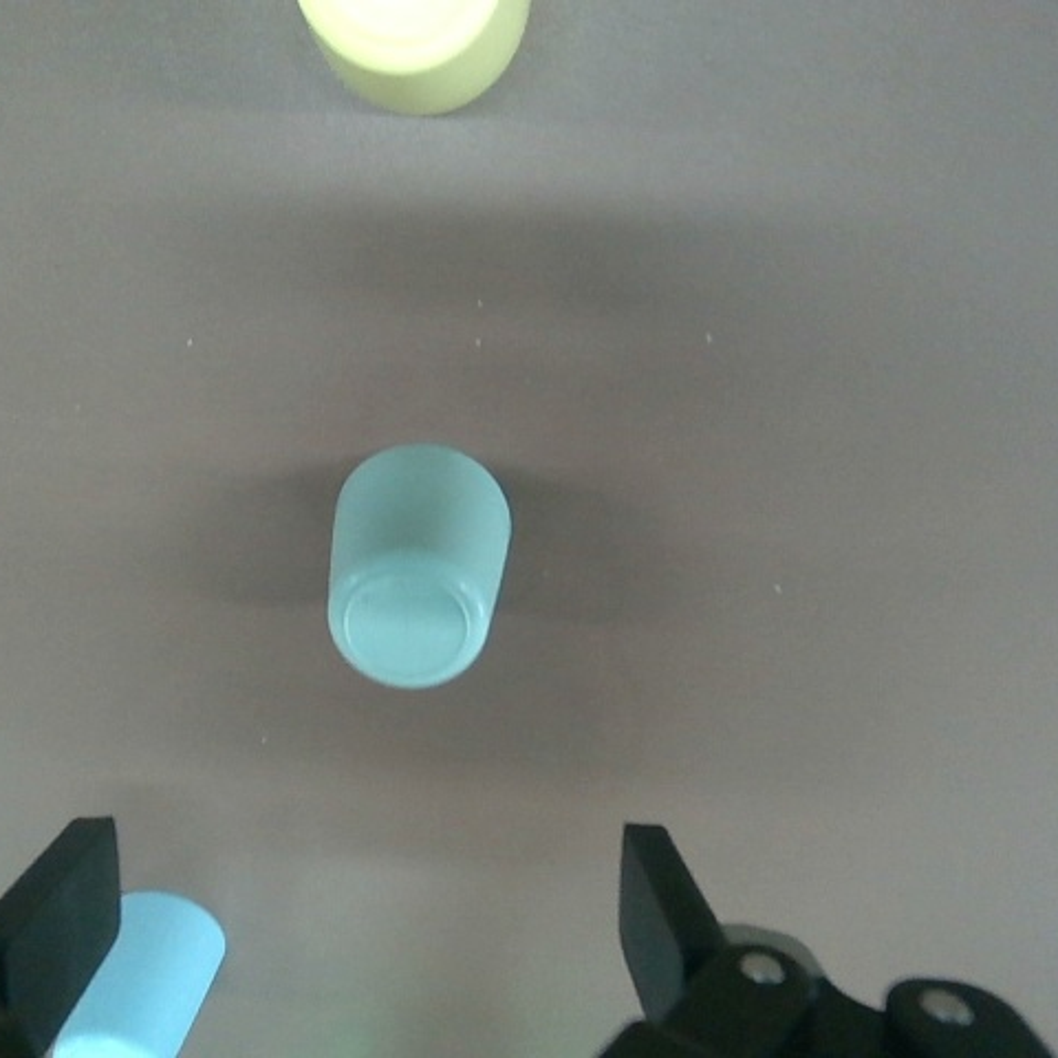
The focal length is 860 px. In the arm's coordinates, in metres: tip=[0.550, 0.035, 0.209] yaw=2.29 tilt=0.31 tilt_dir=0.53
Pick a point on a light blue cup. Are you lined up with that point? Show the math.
Light blue cup: pixel (422, 527)
Going straight down, the gripper lands at: (424, 529)
Gap right in the picture ≈ -0.001 m
Gap up in the picture ≈ -0.001 m
Picture right, in the arm's axes = (cos(yaw), sin(yaw)) = (cos(2.29), sin(2.29)) = (-0.659, 0.752)
Picture up, in the arm's axes = (-sin(yaw), cos(yaw)) = (-0.752, -0.659)
Move = gap right × picture right + gap up × picture up = -0.001 × (-0.659, 0.752) + (-0.001) × (-0.752, -0.659) = (0.001, 0.000) m
Target = tip + move = (0.550, 0.035) + (0.001, 0.000) = (0.551, 0.035) m
Length of the move = √(0.001² + 0.000²) = 0.001 m
Lined up (within 0.02 m)? 0.001 < 0.02, so yes
